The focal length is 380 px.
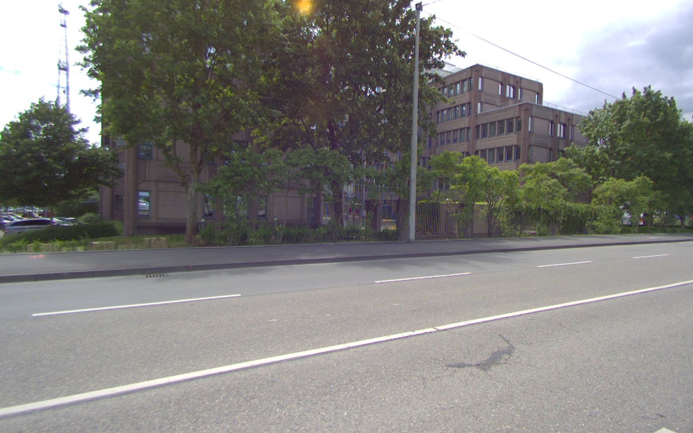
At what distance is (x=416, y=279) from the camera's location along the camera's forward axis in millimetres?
8578

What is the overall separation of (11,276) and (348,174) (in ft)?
35.3

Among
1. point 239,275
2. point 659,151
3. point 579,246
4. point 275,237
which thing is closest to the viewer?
point 239,275

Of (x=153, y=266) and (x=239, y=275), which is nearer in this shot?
(x=239, y=275)

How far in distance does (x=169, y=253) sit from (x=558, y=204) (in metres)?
24.4

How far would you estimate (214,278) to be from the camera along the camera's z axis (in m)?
8.37

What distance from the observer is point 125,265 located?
354 inches

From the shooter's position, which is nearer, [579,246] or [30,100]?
[579,246]

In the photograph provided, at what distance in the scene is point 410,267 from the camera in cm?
1030

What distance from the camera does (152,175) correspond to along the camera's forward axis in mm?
24124

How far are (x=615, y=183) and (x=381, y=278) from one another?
97.1ft

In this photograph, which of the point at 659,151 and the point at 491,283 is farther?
the point at 659,151

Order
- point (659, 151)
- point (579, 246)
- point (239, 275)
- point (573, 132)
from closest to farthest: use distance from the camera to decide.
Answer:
1. point (239, 275)
2. point (579, 246)
3. point (659, 151)
4. point (573, 132)

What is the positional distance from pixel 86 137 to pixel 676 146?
4641 centimetres

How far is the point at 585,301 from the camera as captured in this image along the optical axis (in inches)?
258

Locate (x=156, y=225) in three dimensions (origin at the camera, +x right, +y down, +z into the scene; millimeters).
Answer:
(-11972, 537, 24257)

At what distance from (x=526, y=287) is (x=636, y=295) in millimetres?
1845

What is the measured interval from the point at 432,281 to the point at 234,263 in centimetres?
514

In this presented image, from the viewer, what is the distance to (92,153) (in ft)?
78.8

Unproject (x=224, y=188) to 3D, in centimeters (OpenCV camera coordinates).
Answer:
(-434, -96, 1366)

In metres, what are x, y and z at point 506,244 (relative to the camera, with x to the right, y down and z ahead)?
(6.79, 1.13, 16.30)

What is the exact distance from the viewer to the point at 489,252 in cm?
1406

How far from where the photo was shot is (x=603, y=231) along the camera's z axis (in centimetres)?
2576
